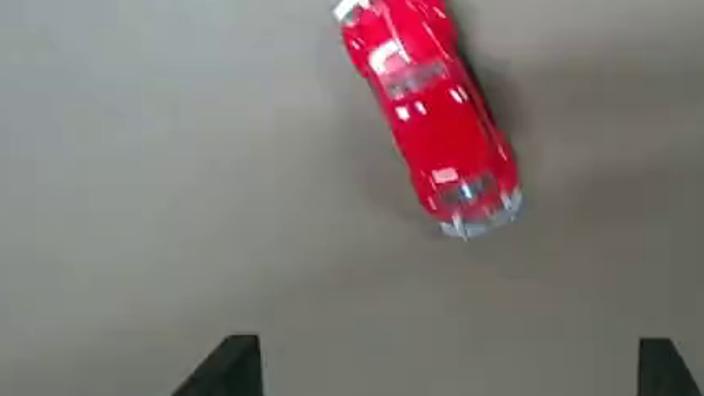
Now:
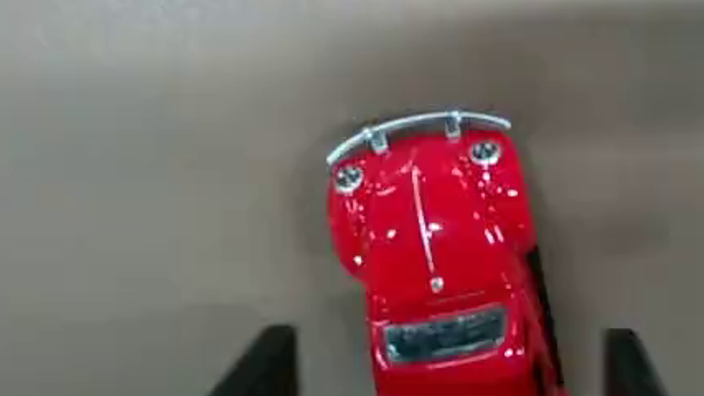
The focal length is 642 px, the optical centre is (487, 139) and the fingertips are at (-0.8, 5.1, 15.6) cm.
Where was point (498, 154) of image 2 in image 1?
out of view
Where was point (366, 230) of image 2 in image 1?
[362, 48]
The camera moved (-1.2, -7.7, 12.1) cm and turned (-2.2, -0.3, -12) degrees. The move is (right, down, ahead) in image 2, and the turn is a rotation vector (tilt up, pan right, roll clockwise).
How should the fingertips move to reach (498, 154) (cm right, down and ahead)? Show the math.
In image 1: out of view, so can't triangulate
Depth ≈ 14.2 cm
Right of the camera = (x − centre x) × depth / focal length = (498 − 487) × 14.2 / 642 = 0.2 cm
Down from the camera = (y − centre y) × depth / focal length = (154 − 139) × 14.2 / 642 = 0.3 cm
From the fingertips = (right, down, depth) − fingertips = (0.2, 0.3, 14.2) − (-0.8, 5.1, 15.6) = (1.0, -4.8, -1.4) cm
Between the fingers? no
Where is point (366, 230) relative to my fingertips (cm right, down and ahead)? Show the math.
In image 1: (362, 48)
Lens distortion: small
Corrected for the turn = (362, 48) rotated by (2.2, 0.3, 12) degrees = (389, -1)
Shift in y = -1 − 230 = -231 px
Pixels from centre = -1 − 139 = -140 px
Depth = (focal length × move down − pixels from centre × move ahead) / shift = (642 × (-7.7) − (-140) × 12.1) / (-231) = (-4943.4 − (-1694)) / (-231) = -3249.4 / (-231) = 14.1 cm
Right of the camera = (x − centre x) × depth / focal length = (366 − 487) × 14.1 / 642 = -2.7 cm
Down from the camera = (y − centre y) × depth / focal length = (230 − 139) × 14.1 / 642 = 2.0 cm
From the fingertips = (right, down, depth) − fingertips = (-2.7, 2.0, 14.1) − (-0.8, 5.1, 15.6) = (-1.9, -3.1, -1.5) cm
Between the fingers? no
